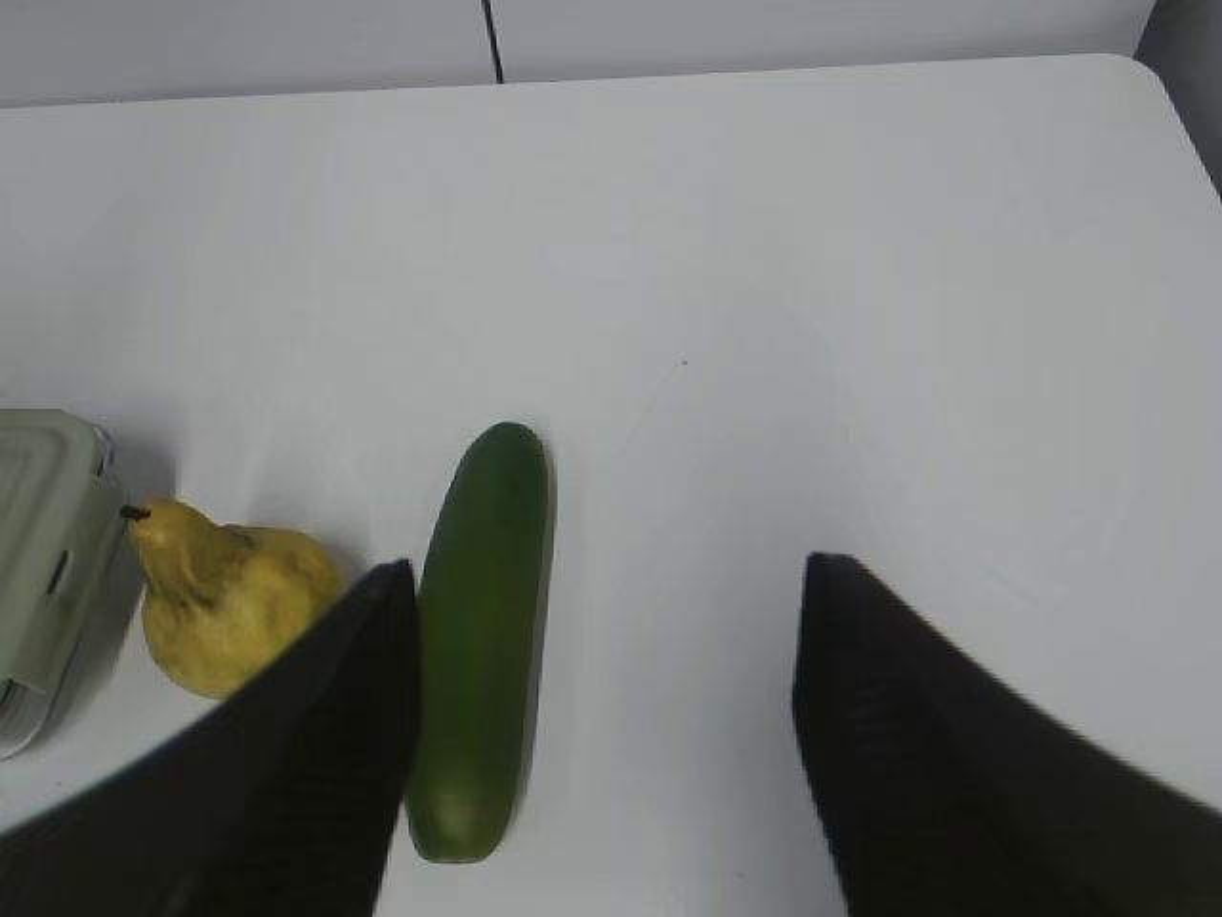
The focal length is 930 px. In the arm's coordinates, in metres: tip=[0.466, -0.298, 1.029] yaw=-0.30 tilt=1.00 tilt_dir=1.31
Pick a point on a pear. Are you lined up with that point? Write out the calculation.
Pear: pixel (220, 602)
Where the gripper would land, going straight down: (634, 879)
Gap right in the picture ≈ -0.143 m
Gap up in the picture ≈ 0.086 m
Picture right, in the arm's axes = (cos(yaw), sin(yaw)) = (cos(-0.30), sin(-0.30)) = (0.955, -0.296)
Picture up, in the arm's axes = (-sin(yaw), cos(yaw)) = (0.296, 0.955)
Move = gap right × picture right + gap up × picture up = -0.143 × (0.955, -0.296) + 0.086 × (0.296, 0.955) = (-0.111, 0.124) m
New position = tip + move = (0.466, -0.298) + (-0.111, 0.124) = (0.355, -0.174) m
Length of the move = √((-0.111)² + 0.124²) = 0.166 m
Lined up (within 0.02 m)? 0.166 ≥ 0.02, so no
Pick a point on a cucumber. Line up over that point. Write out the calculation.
Cucumber: pixel (480, 640)
Where the gripper would land, going straight down: (634, 879)
Gap right in the picture ≈ -0.052 m
Gap up in the picture ≈ 0.075 m
Picture right, in the arm's axes = (cos(yaw), sin(yaw)) = (cos(-0.30), sin(-0.30)) = (0.955, -0.296)
Picture up, in the arm's axes = (-sin(yaw), cos(yaw)) = (0.296, 0.955)
Move = gap right × picture right + gap up × picture up = -0.052 × (0.955, -0.296) + 0.075 × (0.296, 0.955) = (-0.027, 0.087) m
New position = tip + move = (0.466, -0.298) + (-0.027, 0.087) = (0.439, -0.211) m
Length of the move = √((-0.027)² + 0.087²) = 0.091 m
Lined up before the move (within 0.02 m)? 0.091 ≥ 0.02, so no
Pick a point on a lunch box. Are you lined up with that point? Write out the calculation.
Lunch box: pixel (39, 575)
Where the gripper would land, going straight down: (634, 879)
Gap right in the picture ≈ -0.215 m
Gap up in the picture ≈ 0.101 m
Picture right, in the arm's axes = (cos(yaw), sin(yaw)) = (cos(-0.30), sin(-0.30)) = (0.955, -0.296)
Picture up, in the arm's axes = (-sin(yaw), cos(yaw)) = (0.296, 0.955)
Move = gap right × picture right + gap up × picture up = -0.215 × (0.955, -0.296) + 0.101 × (0.296, 0.955) = (-0.175, 0.160) m
New position = tip + move = (0.466, -0.298) + (-0.175, 0.160) = (0.291, -0.138) m
Length of the move = √((-0.175)² + 0.160²) = 0.237 m
Lined up (within 0.02 m)? 0.237 ≥ 0.02, so no
